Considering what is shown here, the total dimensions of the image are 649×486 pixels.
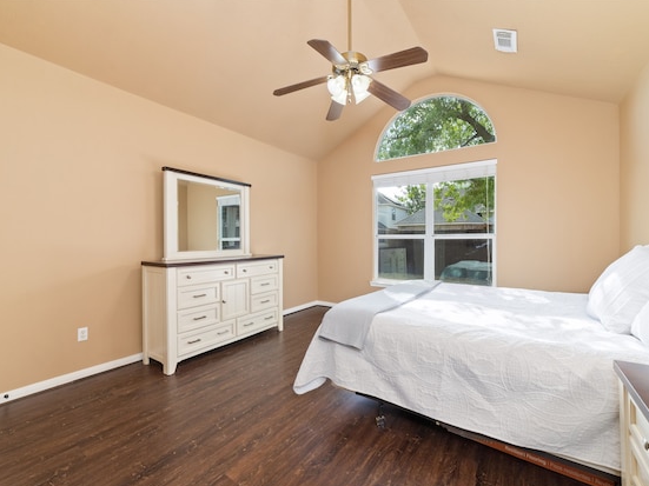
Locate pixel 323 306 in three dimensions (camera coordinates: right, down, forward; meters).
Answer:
(-0.03, 1.08, 5.06)

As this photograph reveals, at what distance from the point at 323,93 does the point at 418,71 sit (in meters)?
1.29

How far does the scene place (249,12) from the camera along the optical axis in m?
2.46

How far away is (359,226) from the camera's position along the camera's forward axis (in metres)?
4.75

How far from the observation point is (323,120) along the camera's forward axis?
4137 millimetres

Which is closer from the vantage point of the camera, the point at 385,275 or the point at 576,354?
the point at 576,354

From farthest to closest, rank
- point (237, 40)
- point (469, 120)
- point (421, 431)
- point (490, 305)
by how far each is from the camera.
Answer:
point (469, 120) > point (237, 40) > point (490, 305) > point (421, 431)

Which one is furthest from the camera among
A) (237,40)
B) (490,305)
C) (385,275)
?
(385,275)

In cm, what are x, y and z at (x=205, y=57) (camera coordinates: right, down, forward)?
(-108, -168, 271)

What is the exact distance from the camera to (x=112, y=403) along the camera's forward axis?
2106 millimetres

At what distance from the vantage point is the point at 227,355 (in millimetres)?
2992

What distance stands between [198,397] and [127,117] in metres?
2.55

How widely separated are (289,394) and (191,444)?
0.74 metres

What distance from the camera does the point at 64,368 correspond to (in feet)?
7.78

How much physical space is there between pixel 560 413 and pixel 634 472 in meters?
0.27

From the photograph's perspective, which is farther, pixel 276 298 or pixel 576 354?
pixel 276 298

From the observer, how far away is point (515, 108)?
11.7ft

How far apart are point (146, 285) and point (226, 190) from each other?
4.60ft

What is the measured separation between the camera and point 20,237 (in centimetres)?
216

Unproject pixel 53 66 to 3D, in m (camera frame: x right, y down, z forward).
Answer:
(-2.12, -1.38, 2.31)

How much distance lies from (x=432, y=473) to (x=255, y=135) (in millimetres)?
3837

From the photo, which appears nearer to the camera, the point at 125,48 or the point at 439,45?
the point at 125,48

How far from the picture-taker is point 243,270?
10.9 feet
